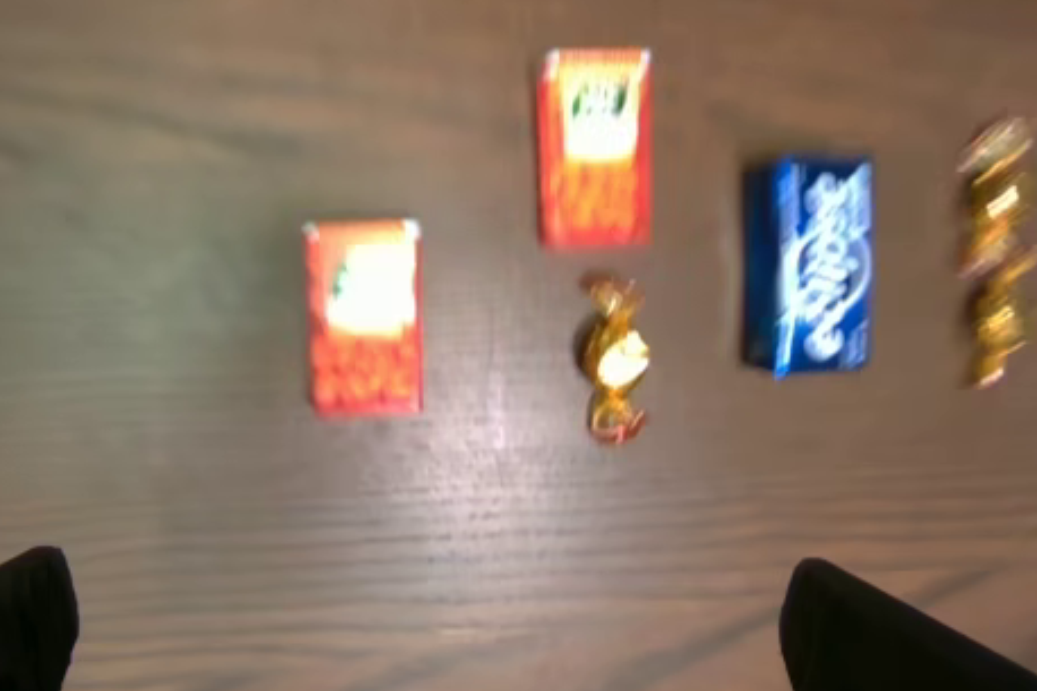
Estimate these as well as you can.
Q: How long is it, the blue pack at pixel x=807, y=200 in centimetres?
A: ~7.6 cm
Q: Give me the width of the orange pack at pixel x=596, y=191, please. Answer in centimetres.
A: ~4.2 cm
Q: What's the straight distance from the blue pack at pixel x=807, y=200 over to the orange pack at pixel x=596, y=191 in centimetres?
A: ~7.4 cm
Q: Need the orange pack at pixel x=596, y=191's length. Answer in centimetres.
A: ~7.1 cm
